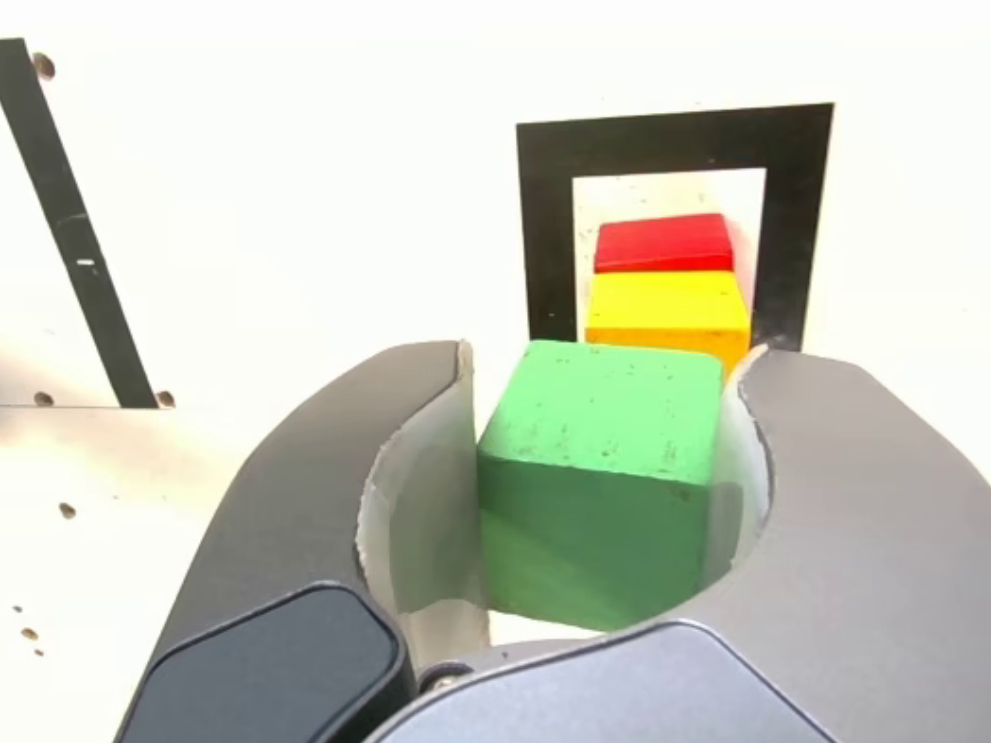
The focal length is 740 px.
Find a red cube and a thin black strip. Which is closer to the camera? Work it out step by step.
Red cube: pixel (678, 242), depth ≈ 22.6 cm
Thin black strip: pixel (6, 57), depth ≈ 26.2 cm
Comparison: 22.6 < 26.2
Answer: red cube
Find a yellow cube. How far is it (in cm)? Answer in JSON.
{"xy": [691, 312], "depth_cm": 19.1}
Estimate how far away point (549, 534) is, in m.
0.120
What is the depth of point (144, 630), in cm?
41.7
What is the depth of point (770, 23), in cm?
21.5
